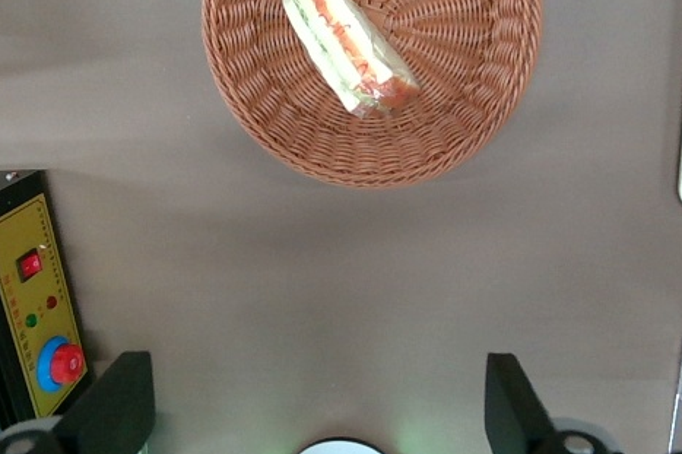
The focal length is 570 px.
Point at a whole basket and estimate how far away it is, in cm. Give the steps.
Location: (259, 85)
Endpoints: (202, 10), (541, 10)
Apparent span = 541 − 202 = 339 px
Physical span ≈ 29.0 cm
Depth = focal length × physical span / apparent span = 570 × 29.0 / 339 = 48.8 cm
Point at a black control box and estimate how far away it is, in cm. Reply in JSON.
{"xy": [19, 297], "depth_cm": 57.2}
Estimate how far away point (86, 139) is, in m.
0.601
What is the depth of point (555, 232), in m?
0.597
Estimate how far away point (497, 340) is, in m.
0.646
